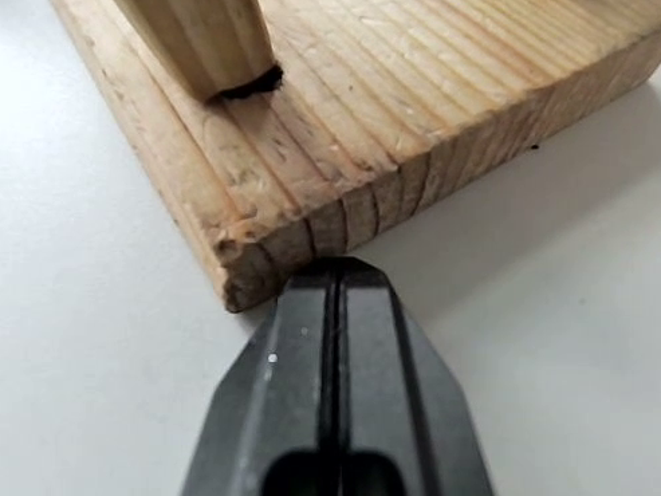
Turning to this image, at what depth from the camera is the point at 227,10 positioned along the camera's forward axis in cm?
8.1

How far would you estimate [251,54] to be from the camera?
92mm

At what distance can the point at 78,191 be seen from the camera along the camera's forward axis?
0.116m

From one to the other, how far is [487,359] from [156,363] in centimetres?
7.5

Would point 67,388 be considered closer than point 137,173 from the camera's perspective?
Yes

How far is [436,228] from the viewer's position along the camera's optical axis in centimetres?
10.9

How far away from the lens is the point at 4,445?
0.087 meters

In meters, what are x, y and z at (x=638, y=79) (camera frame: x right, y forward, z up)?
(0.107, 0.136, 0.058)

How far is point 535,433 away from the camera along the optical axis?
0.283ft

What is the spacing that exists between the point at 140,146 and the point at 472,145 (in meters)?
0.082

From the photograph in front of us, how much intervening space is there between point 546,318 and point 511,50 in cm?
7.2

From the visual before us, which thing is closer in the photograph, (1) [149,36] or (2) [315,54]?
(1) [149,36]

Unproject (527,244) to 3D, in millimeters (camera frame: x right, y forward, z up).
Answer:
(53, 108, 1)

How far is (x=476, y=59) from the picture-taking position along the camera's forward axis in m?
0.106

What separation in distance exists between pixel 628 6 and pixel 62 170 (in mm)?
175

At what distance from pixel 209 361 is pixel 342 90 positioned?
71 millimetres

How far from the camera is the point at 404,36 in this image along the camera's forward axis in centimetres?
11.1

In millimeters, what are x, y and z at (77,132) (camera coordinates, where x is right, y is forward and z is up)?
(-75, 126, 35)

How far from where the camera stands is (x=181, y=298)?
10.1cm

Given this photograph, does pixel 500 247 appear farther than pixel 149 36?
Yes

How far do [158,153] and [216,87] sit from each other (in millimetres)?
20
